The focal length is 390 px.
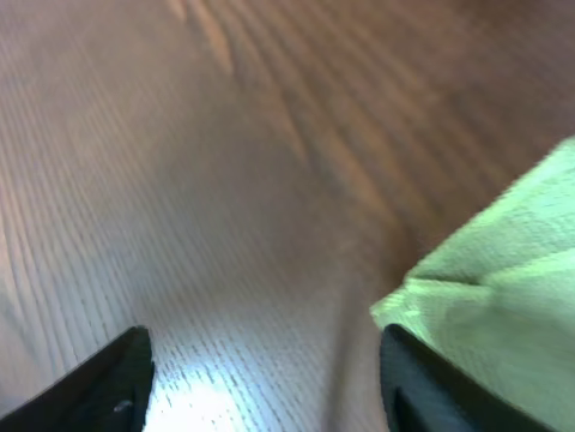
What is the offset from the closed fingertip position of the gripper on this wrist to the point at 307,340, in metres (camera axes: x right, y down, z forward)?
(0.015, 0.020, 0.077)

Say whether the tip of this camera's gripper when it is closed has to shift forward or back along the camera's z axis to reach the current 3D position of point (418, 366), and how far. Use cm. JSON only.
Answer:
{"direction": "back", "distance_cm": 1.8}

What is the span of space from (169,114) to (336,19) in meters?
0.108

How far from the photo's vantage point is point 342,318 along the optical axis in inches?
6.72

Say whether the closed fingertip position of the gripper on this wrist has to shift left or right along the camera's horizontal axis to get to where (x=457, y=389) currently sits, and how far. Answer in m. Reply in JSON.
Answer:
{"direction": "right", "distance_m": 0.035}

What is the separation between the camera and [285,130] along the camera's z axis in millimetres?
202

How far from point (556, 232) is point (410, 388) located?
81 millimetres

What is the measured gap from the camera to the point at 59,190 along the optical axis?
0.234m

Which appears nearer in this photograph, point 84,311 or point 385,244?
point 385,244

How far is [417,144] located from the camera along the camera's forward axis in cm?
18.2

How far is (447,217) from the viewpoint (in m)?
0.170

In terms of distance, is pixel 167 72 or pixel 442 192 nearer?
pixel 442 192

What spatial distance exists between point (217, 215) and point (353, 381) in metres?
0.100

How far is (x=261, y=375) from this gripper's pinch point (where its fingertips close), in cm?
8.6

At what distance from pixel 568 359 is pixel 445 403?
0.248 ft

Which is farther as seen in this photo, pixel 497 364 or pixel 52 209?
pixel 52 209

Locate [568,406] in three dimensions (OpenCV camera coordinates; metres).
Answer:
(0.078, 0.053, 0.114)

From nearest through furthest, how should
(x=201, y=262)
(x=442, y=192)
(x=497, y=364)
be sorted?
(x=497, y=364) < (x=442, y=192) < (x=201, y=262)

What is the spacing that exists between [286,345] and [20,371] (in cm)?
15.6

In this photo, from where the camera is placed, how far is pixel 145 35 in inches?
9.77

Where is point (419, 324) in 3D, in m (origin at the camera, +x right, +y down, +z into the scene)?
(0.042, 0.035, 0.128)

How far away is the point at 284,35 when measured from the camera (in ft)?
0.716

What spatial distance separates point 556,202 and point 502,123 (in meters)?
0.066

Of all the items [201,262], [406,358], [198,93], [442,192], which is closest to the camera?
[406,358]

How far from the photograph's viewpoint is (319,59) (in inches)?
8.20

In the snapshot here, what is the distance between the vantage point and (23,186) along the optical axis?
0.243 metres

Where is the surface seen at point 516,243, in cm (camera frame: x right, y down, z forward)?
(7.1, 0.8, 12.5)
